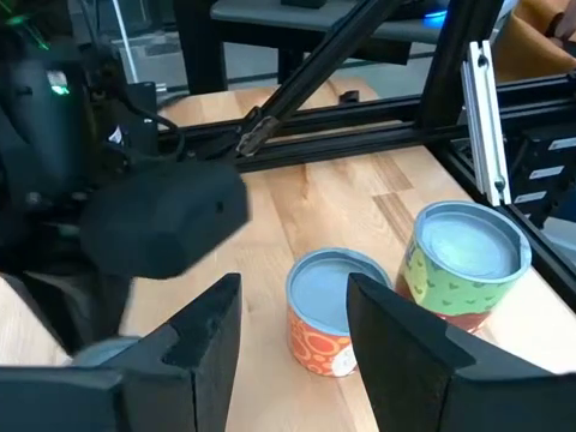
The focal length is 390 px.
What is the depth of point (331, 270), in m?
0.251
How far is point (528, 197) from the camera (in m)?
0.515
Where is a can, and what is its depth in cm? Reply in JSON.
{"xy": [318, 276], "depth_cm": 24.7}
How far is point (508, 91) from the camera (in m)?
0.460
